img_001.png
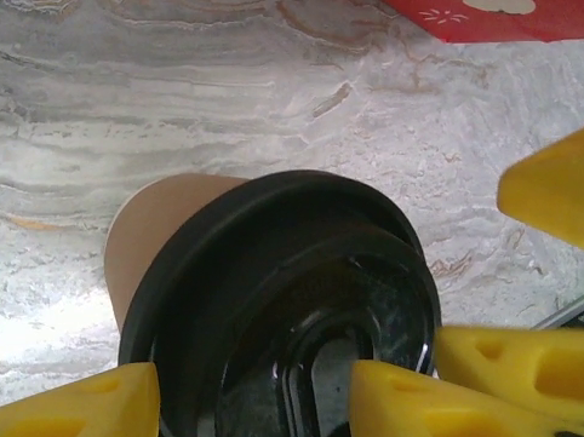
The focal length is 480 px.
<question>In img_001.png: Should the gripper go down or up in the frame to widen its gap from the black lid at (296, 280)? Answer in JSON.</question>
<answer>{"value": "down"}</answer>
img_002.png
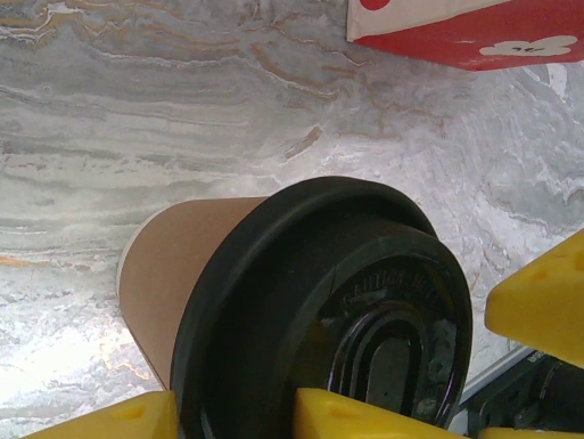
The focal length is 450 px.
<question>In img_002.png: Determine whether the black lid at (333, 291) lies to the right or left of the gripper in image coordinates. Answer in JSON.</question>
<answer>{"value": "right"}</answer>
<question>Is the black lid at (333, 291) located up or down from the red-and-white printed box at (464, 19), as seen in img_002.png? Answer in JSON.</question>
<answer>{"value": "down"}</answer>
